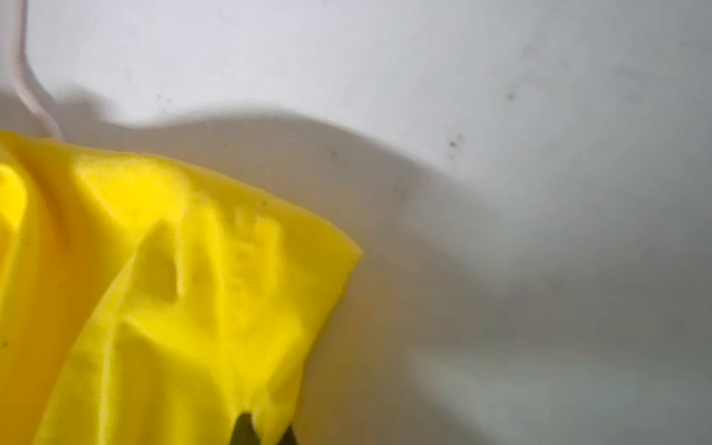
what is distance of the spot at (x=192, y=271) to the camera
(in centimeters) I'd say 10.6 centimeters.
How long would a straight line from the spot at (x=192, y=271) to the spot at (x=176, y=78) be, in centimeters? It's about 5.9 centimeters.
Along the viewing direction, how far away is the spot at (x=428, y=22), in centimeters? Roughly 10.0 centimeters from the viewpoint.
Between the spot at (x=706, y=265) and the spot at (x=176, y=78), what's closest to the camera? Closer: the spot at (x=706, y=265)
